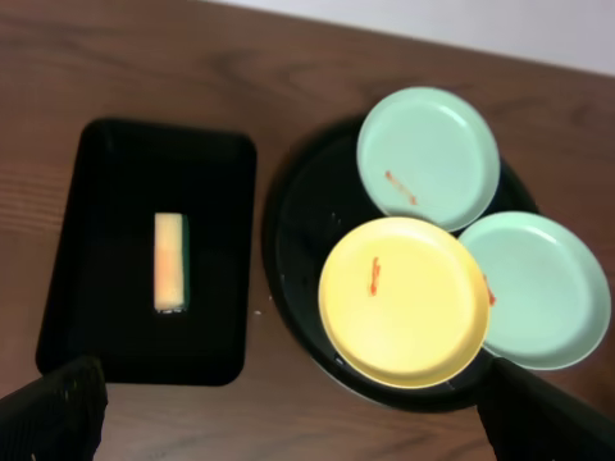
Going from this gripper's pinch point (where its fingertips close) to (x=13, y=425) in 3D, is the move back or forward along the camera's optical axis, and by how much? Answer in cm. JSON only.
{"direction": "back", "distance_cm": 2.9}

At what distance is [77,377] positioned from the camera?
8.4 cm

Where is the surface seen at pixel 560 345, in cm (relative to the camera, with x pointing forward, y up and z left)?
(47.3, -12.9, -28.3)

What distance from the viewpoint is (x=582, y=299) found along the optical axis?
0.494 meters

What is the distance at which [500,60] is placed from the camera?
630mm

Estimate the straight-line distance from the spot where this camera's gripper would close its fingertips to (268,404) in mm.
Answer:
364

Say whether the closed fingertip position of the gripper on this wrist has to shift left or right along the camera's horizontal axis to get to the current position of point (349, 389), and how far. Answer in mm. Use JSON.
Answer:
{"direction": "right", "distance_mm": 47}

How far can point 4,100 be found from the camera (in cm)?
46.0

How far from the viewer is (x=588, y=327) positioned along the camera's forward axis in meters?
0.475

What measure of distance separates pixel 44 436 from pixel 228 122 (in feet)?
1.543

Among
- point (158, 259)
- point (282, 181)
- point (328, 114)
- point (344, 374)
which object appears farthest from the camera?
point (328, 114)

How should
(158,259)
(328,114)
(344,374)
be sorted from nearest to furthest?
(158,259) → (344,374) → (328,114)

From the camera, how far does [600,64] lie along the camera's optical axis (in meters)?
0.660

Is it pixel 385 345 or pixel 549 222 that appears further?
pixel 549 222

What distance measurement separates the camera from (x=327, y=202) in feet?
1.648

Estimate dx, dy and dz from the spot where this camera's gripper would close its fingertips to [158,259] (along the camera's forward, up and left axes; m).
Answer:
(0.296, 0.006, 0.138)

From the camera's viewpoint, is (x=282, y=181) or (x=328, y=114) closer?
(x=282, y=181)

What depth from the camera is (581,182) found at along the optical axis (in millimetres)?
595

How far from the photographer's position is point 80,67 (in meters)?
0.489

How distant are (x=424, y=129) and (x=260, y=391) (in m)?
0.368

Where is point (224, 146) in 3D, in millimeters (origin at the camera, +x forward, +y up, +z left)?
(475, 96, 95)

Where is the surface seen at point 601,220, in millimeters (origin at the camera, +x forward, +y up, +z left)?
(583, 13, -405)

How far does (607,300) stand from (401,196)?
0.259 m

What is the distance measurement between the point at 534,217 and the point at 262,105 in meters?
0.364

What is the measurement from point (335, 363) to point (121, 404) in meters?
0.219

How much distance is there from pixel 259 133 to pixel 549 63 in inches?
18.69
